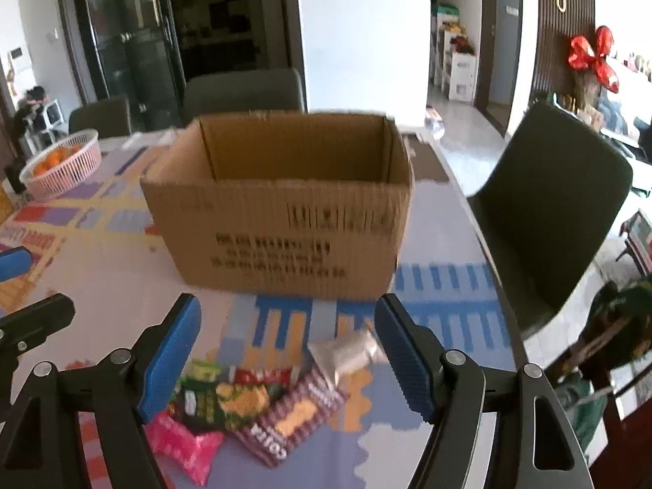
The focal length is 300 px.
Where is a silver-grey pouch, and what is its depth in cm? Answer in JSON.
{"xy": [346, 354], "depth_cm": 23.3}
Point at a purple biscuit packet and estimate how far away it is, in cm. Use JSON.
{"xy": [288, 418], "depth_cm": 19.8}
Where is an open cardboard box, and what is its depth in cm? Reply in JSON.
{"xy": [284, 217], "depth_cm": 23.3}
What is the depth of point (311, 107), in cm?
141.4
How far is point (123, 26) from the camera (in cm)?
135.4
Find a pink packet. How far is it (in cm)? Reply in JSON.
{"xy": [183, 445], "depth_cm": 17.2}
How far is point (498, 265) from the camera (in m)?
0.571
